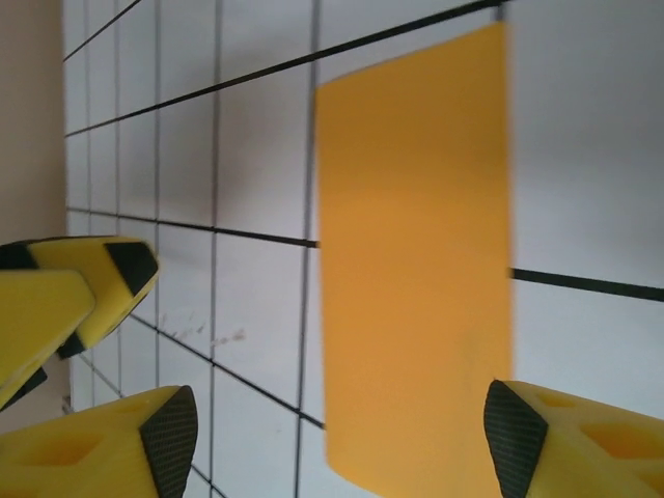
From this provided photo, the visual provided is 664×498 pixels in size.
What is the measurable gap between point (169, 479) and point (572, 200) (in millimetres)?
140

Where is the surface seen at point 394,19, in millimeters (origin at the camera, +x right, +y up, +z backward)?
(28, 104, -181)

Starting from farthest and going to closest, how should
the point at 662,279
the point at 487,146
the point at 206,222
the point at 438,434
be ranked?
the point at 206,222, the point at 438,434, the point at 487,146, the point at 662,279

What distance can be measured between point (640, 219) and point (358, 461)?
0.166m

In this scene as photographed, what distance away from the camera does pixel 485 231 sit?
158 millimetres

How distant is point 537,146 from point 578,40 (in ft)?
0.114

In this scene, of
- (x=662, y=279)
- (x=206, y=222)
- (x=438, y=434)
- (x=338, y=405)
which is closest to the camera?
(x=662, y=279)

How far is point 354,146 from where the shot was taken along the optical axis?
0.202 meters

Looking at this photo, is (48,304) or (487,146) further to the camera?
(487,146)

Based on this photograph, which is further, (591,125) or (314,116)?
(314,116)

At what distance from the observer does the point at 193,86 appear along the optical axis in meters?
0.309

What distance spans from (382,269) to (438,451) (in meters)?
0.083

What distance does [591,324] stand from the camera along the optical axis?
13.4 cm

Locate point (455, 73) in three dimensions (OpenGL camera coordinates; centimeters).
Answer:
(5.0, 7.2, -16.2)

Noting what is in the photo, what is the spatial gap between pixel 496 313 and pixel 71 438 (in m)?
0.138

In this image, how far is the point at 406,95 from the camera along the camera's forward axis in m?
0.179

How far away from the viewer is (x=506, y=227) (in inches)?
5.98

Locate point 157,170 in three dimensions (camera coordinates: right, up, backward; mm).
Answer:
(-155, 74, -363)

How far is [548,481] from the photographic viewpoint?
0.069 m

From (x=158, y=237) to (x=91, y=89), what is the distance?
247 millimetres

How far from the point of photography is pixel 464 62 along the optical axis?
0.160 m

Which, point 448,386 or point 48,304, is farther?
point 448,386

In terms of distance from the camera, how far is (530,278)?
5.78 inches
